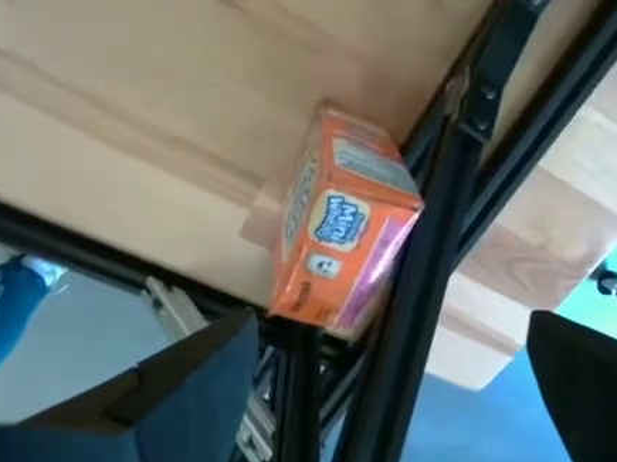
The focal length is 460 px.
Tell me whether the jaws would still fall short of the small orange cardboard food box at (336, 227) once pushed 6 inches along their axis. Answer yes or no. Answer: No.
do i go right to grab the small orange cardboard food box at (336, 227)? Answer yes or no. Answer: No.
